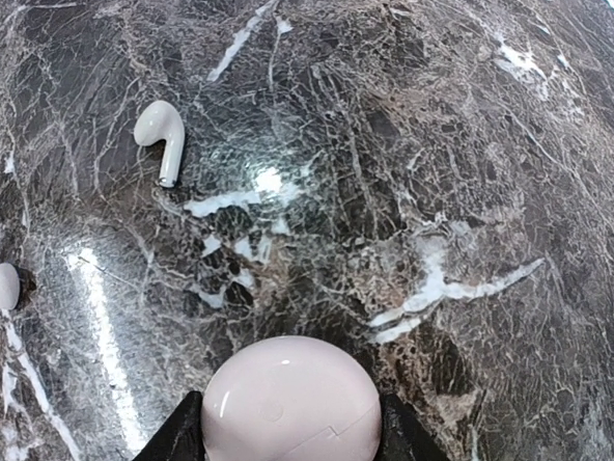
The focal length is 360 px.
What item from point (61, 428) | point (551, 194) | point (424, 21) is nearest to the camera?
point (61, 428)

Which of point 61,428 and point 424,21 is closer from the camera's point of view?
point 61,428

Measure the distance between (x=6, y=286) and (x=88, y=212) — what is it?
0.04m

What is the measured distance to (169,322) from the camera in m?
0.10

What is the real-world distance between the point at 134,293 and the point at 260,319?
44 millimetres

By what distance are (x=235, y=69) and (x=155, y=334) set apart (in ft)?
0.34

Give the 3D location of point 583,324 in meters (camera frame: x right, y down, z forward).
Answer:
(0.107, 0.036, 0.105)

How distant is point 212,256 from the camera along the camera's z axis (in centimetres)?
11.1

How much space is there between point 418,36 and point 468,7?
0.145ft

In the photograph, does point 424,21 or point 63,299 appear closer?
point 63,299

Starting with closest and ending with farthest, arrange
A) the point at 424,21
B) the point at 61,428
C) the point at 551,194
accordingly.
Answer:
1. the point at 61,428
2. the point at 551,194
3. the point at 424,21

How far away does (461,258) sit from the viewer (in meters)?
0.11

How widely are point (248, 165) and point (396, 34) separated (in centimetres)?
8.9

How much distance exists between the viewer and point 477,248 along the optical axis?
113mm

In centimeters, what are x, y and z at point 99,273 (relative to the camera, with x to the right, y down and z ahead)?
(-7.2, 1.5, 10.9)

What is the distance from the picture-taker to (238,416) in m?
0.08

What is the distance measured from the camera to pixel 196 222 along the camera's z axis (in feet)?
0.37

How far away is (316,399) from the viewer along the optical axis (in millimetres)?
80

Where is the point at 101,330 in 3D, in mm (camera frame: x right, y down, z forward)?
(-69, 34, 103)

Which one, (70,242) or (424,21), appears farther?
(424,21)

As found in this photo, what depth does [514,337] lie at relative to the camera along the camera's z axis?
0.10m

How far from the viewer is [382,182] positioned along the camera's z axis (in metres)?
0.12

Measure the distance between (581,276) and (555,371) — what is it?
0.124ft
